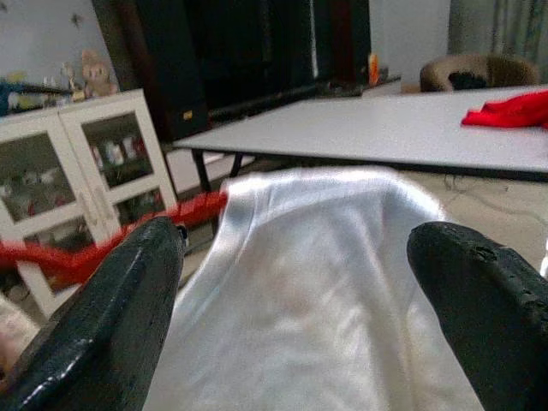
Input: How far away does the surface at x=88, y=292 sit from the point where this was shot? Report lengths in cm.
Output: approx. 6.4 centimetres
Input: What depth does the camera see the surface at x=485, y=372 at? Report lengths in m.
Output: approx. 0.074 metres
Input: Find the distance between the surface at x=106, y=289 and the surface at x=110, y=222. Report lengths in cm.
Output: approx. 165.8 centimetres
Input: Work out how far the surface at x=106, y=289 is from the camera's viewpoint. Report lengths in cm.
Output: approx. 6.4 centimetres
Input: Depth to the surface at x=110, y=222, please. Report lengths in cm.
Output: approx. 156.3 centimetres
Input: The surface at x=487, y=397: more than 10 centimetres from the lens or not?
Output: nope
